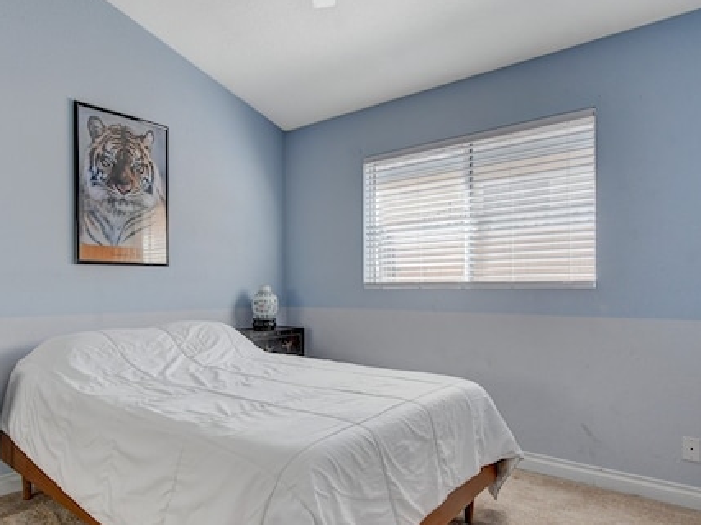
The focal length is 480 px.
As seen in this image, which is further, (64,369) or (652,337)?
(652,337)

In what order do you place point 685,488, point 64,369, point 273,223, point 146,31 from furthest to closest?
point 273,223, point 146,31, point 685,488, point 64,369

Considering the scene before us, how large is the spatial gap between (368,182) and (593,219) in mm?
1551

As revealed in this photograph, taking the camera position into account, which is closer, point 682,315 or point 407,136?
point 682,315

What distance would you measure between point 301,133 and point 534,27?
1953mm

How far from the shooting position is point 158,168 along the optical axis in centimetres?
313

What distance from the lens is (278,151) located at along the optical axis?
13.9ft

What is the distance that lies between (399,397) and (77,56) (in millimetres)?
2650

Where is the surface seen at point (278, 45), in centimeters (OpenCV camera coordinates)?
(-49, -141, 317)

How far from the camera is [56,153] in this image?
2599 mm

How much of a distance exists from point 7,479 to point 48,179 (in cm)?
167

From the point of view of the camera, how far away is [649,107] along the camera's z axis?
9.13ft

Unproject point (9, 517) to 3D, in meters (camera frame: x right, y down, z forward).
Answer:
(-1.63, 1.22, 2.04)

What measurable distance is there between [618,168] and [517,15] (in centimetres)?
98

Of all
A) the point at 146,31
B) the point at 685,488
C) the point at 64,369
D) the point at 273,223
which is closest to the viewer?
the point at 64,369

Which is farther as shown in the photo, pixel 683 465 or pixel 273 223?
pixel 273 223

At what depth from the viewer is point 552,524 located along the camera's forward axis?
7.55 feet

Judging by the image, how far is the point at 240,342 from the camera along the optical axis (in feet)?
9.77

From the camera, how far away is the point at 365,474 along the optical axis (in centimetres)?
141

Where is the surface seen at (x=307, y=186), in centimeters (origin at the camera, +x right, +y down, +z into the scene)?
(-38, -65, 412)

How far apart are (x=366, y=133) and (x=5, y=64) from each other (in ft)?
7.86

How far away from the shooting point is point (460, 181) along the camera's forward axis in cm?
336

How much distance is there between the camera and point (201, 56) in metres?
3.34
